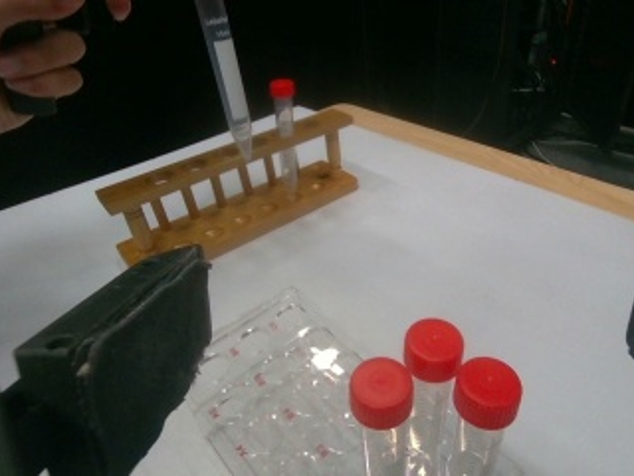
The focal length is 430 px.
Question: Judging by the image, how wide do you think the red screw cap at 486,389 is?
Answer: 2.0 centimeters.

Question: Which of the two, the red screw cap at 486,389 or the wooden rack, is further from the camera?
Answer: The wooden rack.

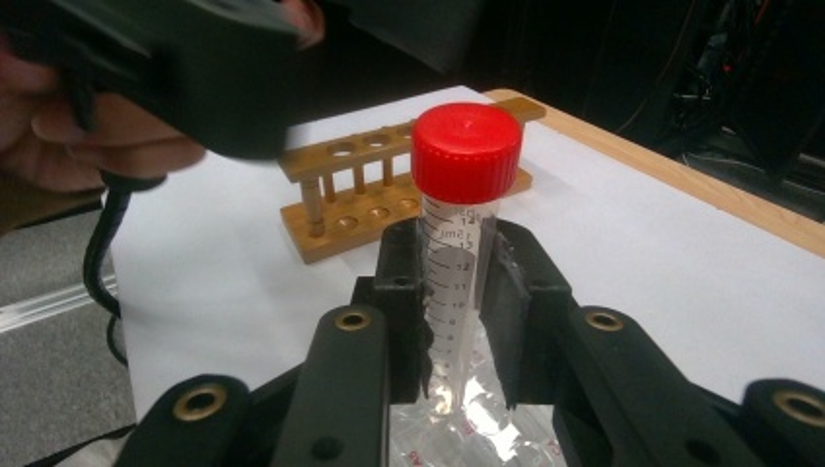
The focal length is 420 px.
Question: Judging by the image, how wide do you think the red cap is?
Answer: 1.7 centimeters.

